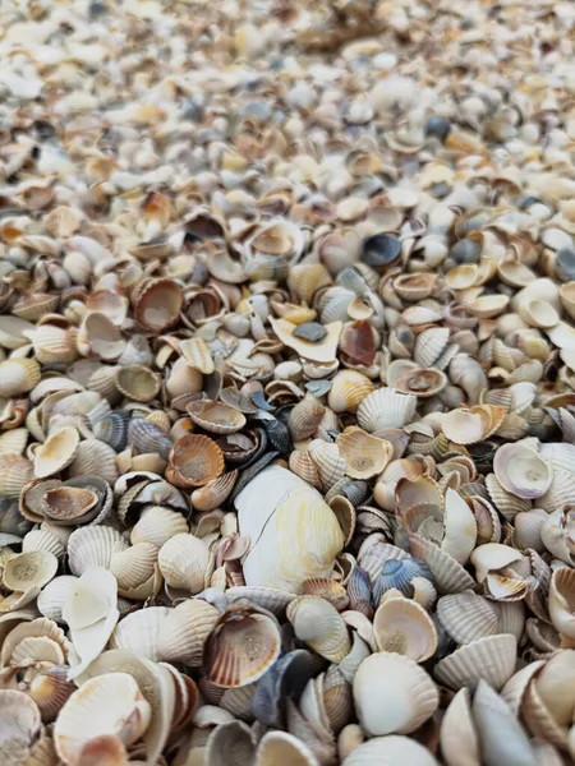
Question: depth from camera for the beige shell at pixel (x=101, y=714)
In cm, please. Just the number.
Answer: 26.2

Question: Can you tell how far the tan shell at pixel (x=240, y=646) is from the camera, in cm? Just the number.
Answer: 27.6

Question: From the camera, how far is the point at (x=216, y=530), in cm? Just the number.
Answer: 32.8

Question: I'd like to know how much farther the point at (x=9, y=373) is than the point at (x=143, y=568) from where the camera is. In cm, please. Just the number.
Answer: 6.3

Question: Distance between the tan shell at pixel (x=240, y=646) and the beige shell at pixel (x=101, y=714) please
In cm, please. Just the number.
Answer: 4.4

Question: Let me know whether the point at (x=10, y=615) is farther from the camera than 15 centimetres.
Answer: Yes

